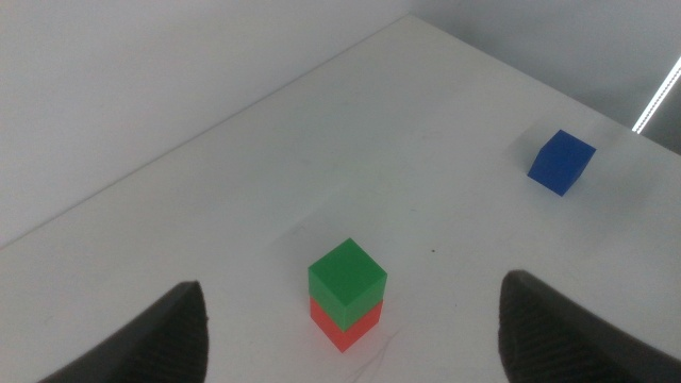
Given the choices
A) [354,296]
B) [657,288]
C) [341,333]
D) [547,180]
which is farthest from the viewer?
[547,180]

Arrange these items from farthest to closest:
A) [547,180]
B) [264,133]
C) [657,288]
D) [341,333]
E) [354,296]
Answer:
[264,133] > [547,180] > [657,288] > [341,333] > [354,296]

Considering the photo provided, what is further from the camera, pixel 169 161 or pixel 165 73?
pixel 169 161

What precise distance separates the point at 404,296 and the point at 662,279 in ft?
0.95

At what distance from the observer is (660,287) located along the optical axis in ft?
1.75

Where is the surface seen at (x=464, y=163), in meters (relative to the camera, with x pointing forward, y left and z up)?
(0.675, -0.174, 0.040)

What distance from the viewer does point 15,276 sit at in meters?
0.56

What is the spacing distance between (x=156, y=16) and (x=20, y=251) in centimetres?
32.3

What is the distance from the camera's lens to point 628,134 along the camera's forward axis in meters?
0.69

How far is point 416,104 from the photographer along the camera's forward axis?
76.7cm

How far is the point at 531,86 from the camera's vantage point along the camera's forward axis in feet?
2.55

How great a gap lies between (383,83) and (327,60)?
102 millimetres

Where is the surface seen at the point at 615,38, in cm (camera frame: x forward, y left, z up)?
(75.5, -43.0, 23.9)

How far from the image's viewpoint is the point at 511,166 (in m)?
0.66

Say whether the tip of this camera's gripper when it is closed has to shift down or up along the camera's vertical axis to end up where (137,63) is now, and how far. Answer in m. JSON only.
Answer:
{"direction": "up", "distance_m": 0.178}

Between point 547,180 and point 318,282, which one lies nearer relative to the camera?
point 318,282

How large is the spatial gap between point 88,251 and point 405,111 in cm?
48.4

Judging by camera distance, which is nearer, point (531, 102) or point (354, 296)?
point (354, 296)

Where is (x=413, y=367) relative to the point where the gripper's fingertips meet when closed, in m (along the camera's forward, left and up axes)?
(0.365, -0.069, -0.145)

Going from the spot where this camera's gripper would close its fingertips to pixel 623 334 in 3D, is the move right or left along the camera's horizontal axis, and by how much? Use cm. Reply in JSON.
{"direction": "right", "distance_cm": 4.7}

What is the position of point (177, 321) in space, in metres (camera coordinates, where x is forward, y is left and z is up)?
(0.101, 0.034, -0.027)

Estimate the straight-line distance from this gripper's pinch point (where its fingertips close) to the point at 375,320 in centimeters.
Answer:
39.0

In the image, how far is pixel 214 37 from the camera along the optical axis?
1.996 ft

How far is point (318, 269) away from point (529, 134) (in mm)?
435

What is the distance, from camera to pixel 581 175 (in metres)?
0.65

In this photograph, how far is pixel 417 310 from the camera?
52.7 centimetres

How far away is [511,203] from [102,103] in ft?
1.66
